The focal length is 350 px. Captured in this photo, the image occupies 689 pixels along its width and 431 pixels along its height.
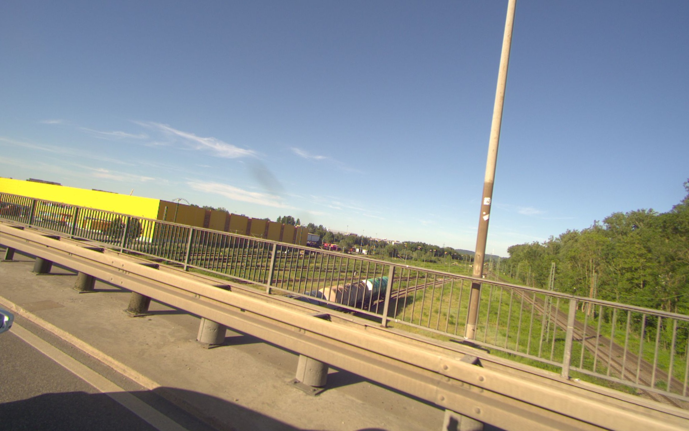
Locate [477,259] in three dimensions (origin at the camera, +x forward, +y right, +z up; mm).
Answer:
(5344, 1982, -505)

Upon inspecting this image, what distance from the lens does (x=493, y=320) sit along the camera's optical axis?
59.8 metres

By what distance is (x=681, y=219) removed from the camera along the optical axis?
192 ft

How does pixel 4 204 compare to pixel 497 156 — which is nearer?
pixel 497 156

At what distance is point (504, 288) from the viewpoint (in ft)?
15.9

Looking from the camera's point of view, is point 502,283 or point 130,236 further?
point 130,236

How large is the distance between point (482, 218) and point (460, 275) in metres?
0.90

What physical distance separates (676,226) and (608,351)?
94.1 ft

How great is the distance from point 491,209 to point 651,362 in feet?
208

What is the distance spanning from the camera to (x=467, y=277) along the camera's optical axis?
5.07 metres

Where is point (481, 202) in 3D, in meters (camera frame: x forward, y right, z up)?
(5.44, 2.09, 0.33)

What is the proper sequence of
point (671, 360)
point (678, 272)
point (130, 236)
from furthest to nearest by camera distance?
point (678, 272), point (671, 360), point (130, 236)

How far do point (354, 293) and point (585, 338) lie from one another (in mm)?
44340

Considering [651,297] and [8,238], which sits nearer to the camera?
[8,238]

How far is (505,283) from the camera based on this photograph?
4800mm

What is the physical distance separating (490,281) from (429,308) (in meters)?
61.7

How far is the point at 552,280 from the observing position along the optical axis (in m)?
49.7

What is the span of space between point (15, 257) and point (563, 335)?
231 feet

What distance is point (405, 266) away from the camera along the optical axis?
5537 millimetres

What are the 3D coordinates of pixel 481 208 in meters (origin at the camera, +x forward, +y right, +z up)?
(5.33, 2.03, 0.24)

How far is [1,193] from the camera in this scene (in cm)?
1233

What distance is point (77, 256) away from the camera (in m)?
4.74

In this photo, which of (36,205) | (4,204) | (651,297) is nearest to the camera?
(36,205)
